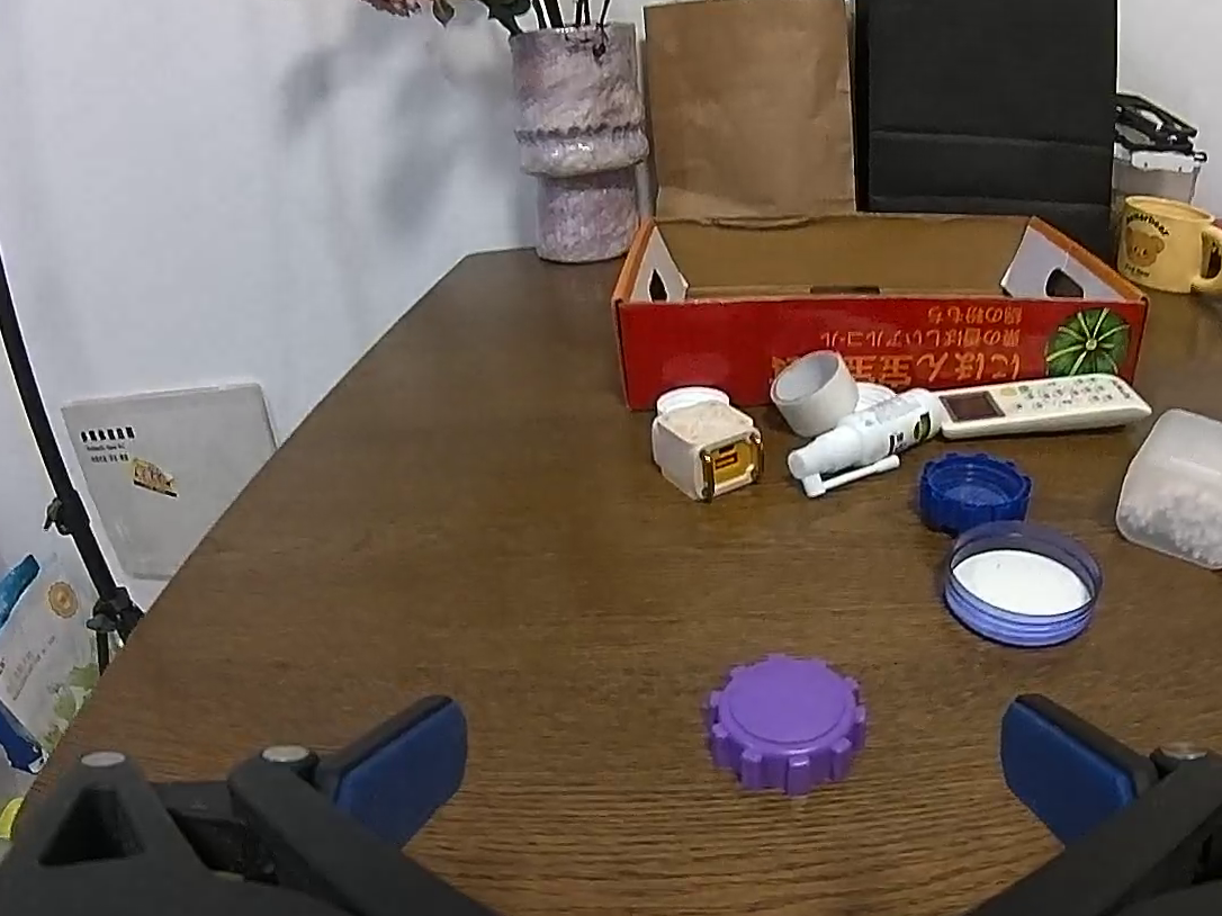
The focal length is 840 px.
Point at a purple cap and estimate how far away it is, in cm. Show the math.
Position in the image: (785, 739)
Edges: (708, 717), (866, 733)
Size in pixels = sqrt((866 - 708)**2 + (733 - 717)**2) = 159 px
True size ~ 5.2 cm
Depth = focal length * true size / size in pixels = 840 * 5.2 / 159 = 27.5 cm
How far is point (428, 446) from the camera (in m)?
0.479
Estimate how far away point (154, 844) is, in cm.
6.3
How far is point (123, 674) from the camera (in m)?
0.304
